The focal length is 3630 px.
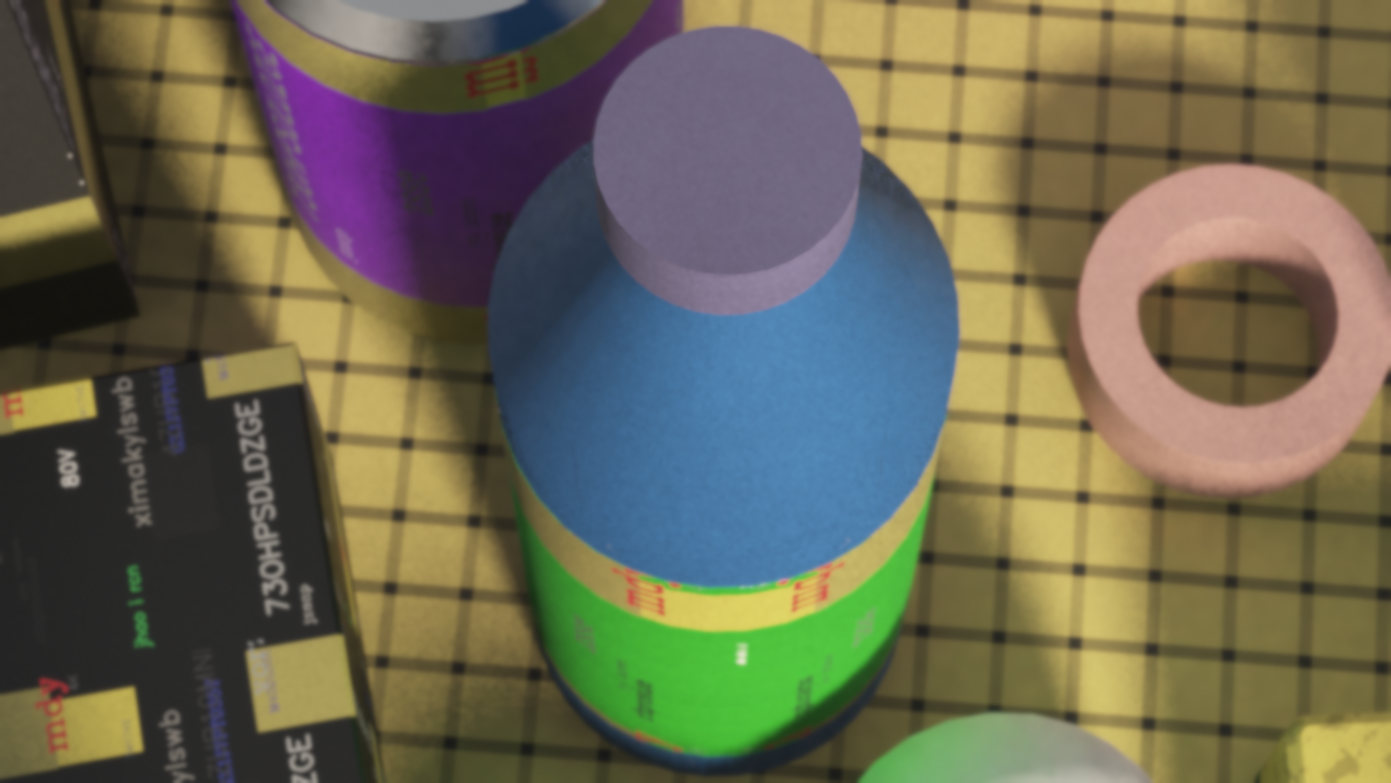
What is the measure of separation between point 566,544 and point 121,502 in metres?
0.080

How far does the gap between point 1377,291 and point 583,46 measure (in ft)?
0.500

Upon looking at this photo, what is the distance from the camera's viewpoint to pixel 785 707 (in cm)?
53.3

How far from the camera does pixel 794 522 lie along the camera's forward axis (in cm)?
44.6

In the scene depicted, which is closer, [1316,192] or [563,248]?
[563,248]

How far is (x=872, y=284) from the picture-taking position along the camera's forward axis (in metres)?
0.431

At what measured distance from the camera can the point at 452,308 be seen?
1.878ft

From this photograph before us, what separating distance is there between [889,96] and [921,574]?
8.3cm

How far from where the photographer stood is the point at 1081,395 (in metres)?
0.587

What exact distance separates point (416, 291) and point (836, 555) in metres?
0.126

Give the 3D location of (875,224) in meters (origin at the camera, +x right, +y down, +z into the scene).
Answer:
(0.022, -0.020, 0.434)

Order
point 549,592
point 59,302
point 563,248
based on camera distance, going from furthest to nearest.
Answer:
1. point 59,302
2. point 549,592
3. point 563,248

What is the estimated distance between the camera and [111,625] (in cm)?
51.4

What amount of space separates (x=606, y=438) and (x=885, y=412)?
34 millimetres

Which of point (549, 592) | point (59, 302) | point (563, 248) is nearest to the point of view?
point (563, 248)

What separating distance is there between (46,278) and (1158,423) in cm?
17.6

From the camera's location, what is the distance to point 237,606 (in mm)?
515

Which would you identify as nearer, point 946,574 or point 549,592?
point 549,592

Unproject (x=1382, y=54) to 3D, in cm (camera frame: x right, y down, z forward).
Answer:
(11.6, -5.7, 61.0)

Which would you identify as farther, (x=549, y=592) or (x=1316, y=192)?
(x=1316, y=192)

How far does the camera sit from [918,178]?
1.978 ft

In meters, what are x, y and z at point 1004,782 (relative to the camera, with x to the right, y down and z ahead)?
(0.044, 0.056, 0.515)

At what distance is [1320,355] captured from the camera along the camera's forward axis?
0.591 meters
